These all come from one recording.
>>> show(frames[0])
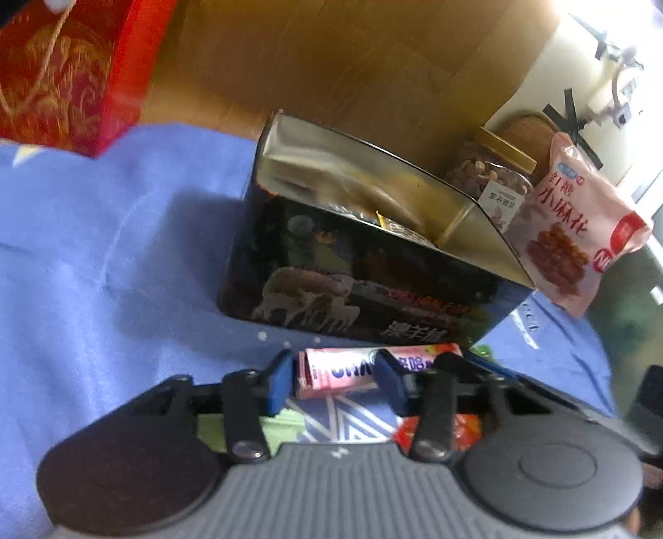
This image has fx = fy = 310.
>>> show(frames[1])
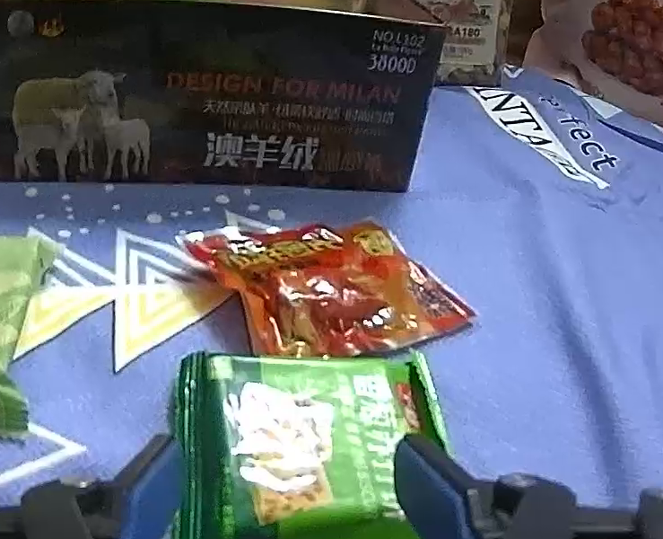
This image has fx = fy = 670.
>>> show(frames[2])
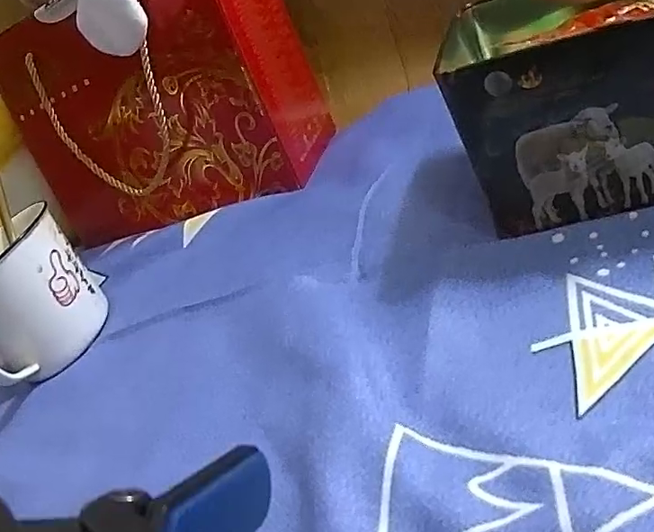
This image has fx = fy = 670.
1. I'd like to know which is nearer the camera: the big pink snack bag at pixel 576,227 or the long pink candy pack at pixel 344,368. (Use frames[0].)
long pink candy pack
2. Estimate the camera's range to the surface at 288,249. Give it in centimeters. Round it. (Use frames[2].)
37
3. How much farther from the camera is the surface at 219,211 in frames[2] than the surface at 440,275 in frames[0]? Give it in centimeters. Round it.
30
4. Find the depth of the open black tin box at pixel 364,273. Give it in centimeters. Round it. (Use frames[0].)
16
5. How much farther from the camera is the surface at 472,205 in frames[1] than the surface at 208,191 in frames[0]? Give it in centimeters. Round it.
10
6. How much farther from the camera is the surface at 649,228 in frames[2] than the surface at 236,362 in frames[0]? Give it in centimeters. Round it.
10
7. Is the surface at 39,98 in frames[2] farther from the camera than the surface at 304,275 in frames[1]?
yes
